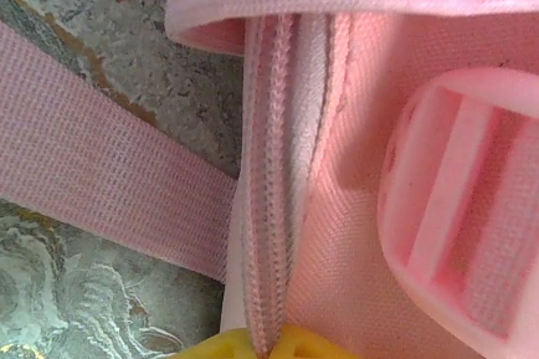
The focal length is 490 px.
As seen from the wrist camera, should the flat woven strap at pixel (36, 111) be pushed left or right so that it lines up with the gripper? Answer in JSON.
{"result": "right"}
Moving left or right — which one takes the gripper away from the pink plastic buckle at pixel (508, 222)? Answer in JSON.
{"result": "left"}
The pink plastic buckle at pixel (508, 222) won't move. To reach it, does the flat woven strap at pixel (36, 111) go up or down in the image? Answer in JSON.
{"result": "down"}
